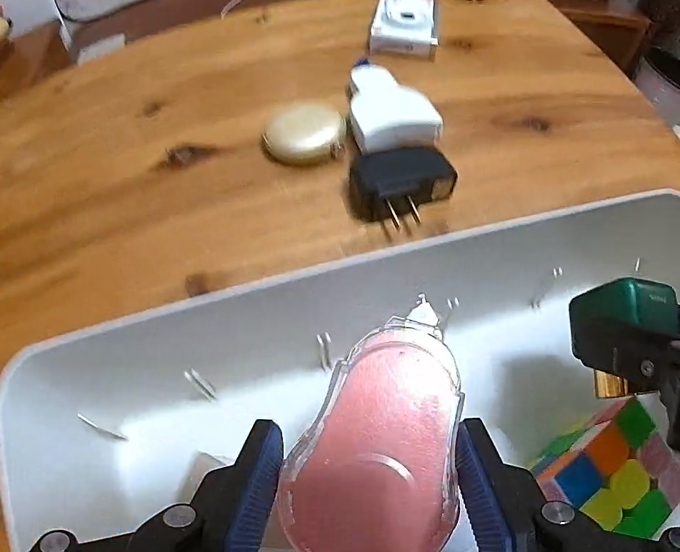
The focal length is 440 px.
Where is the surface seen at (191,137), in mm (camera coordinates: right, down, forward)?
(-106, -100, 291)

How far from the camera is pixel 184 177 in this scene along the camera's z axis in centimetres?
27.3

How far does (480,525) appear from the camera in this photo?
81mm

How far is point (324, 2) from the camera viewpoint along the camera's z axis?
0.386 m

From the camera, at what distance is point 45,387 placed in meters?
0.137

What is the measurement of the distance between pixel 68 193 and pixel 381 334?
27.1 centimetres

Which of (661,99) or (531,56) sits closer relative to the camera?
(531,56)

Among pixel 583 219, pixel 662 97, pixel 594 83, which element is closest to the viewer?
pixel 583 219

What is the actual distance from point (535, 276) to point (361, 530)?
0.148 m

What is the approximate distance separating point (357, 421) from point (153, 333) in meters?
0.079

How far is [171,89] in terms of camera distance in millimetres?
321

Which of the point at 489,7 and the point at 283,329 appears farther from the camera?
the point at 489,7

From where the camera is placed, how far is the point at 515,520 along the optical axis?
0.069 meters

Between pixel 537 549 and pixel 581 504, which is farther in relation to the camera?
pixel 581 504

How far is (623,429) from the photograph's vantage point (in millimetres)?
142

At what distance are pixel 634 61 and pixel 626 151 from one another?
1.412m

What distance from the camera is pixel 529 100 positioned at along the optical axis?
0.315 m

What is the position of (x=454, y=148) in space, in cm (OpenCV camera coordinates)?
(7.7, -8.8, 28.4)

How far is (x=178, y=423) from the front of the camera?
0.646 feet

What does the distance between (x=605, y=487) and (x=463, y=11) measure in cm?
43.9

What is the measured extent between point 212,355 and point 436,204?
0.161 m

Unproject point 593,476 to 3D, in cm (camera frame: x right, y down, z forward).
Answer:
(9.7, 7.5, 13.5)

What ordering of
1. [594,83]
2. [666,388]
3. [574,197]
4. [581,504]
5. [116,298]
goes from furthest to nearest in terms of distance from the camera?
1. [594,83]
2. [574,197]
3. [116,298]
4. [581,504]
5. [666,388]
